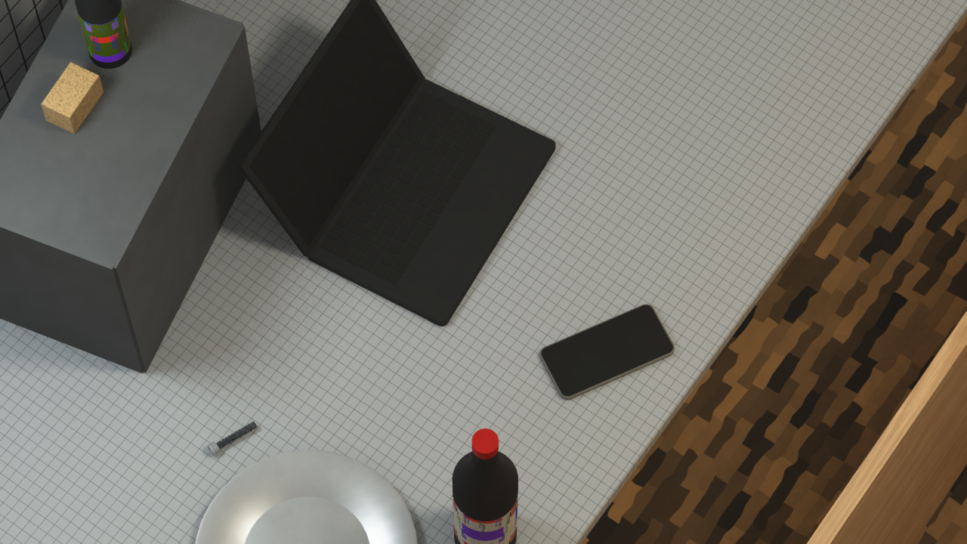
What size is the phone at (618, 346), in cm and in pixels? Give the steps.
True span ≈ 15.7 cm
Edge pixels: (550, 376), (663, 327)
Span in the image = √((663 − 550)² + (376 − 327)²) = 123 px
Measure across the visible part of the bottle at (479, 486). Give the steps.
True span ≈ 7.4 cm
Edge pixels: (452, 486), (517, 486)
Span in the image = 517 − 452 = 65 px
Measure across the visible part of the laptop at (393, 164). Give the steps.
True span ≈ 33.4 cm
Edge pixels: (287, 92), (500, 237)
Span in the image = √((500 − 287)² + (237 − 92)²) = 258 px
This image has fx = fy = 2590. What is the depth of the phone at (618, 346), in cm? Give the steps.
Depth = focal length × true span / span in the image = 2590 × 15.7 / 123 = 330.6 cm
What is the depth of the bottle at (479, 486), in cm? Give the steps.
Depth = focal length × true span / span in the image = 2590 × 7.4 / 65 = 294.9 cm
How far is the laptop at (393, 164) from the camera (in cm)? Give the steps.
Depth = focal length × true span / span in the image = 2590 × 33.4 / 258 = 335.3 cm
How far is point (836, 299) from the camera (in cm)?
395.9
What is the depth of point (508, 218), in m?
3.32
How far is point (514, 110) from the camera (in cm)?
340.2
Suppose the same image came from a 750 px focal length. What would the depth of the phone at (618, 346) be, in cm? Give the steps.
Depth = focal length × true span / span in the image = 750 × 15.7 / 123 = 95.7 cm
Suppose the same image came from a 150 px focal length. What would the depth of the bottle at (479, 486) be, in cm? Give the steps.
Depth = focal length × true span / span in the image = 150 × 7.4 / 65 = 17.1 cm
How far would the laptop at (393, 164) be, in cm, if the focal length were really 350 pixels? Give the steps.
Depth = focal length × true span / span in the image = 350 × 33.4 / 258 = 45.3 cm
